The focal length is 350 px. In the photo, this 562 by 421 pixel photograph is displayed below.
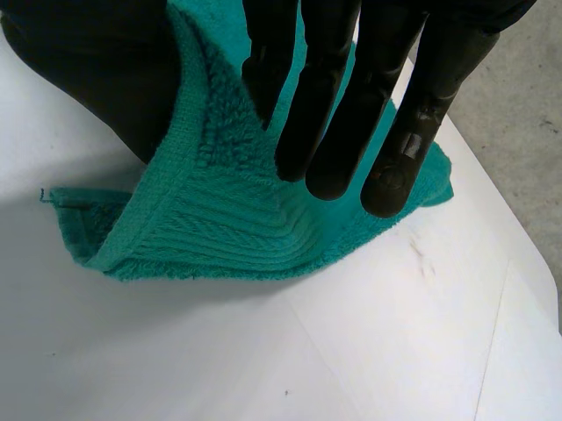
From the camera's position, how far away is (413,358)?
23.1 centimetres

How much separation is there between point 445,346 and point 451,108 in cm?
46.2

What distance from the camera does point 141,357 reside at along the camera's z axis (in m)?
0.129

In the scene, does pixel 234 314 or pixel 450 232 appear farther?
pixel 450 232

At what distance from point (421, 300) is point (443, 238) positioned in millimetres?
104

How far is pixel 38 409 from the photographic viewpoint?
0.105 metres

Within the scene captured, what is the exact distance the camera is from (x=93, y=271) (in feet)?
0.436

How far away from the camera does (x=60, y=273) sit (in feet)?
0.409

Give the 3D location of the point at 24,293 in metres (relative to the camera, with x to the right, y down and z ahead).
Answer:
(-0.086, 0.029, 0.115)

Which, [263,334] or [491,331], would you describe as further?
[491,331]

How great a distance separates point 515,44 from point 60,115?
0.614 m

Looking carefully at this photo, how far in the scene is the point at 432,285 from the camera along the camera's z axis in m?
0.290

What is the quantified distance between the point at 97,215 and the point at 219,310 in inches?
2.61

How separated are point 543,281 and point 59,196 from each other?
2.060ft

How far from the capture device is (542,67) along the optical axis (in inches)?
19.85

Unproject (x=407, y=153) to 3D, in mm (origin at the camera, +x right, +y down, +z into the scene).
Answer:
(41, -17, 111)

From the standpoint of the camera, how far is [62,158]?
143 mm

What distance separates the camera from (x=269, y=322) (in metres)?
0.172

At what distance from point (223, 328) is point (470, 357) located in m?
0.229

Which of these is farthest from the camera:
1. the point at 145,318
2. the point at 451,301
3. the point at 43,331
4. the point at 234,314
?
the point at 451,301

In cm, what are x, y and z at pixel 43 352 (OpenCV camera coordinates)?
(-7.7, 4.7, 11.2)

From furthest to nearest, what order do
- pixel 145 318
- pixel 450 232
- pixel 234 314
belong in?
1. pixel 450 232
2. pixel 234 314
3. pixel 145 318

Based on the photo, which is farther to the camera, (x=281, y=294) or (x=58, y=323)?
(x=281, y=294)
